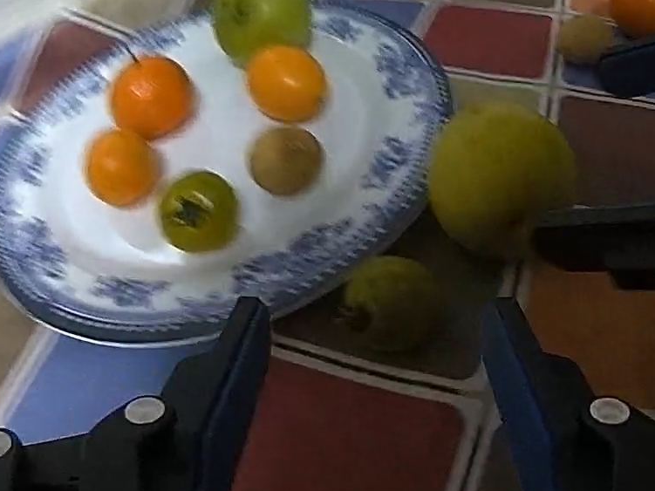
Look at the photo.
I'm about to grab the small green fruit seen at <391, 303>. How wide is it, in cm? Somewhere near 3.1 cm.
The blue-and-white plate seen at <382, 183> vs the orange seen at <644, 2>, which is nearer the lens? The closer one is the blue-and-white plate.
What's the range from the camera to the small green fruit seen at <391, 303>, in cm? Looks like 14.5 cm.
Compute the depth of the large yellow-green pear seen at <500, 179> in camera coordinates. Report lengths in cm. Its depth is about 15.0 cm.
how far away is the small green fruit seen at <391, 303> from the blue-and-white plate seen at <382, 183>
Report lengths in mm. It's about 57 mm.
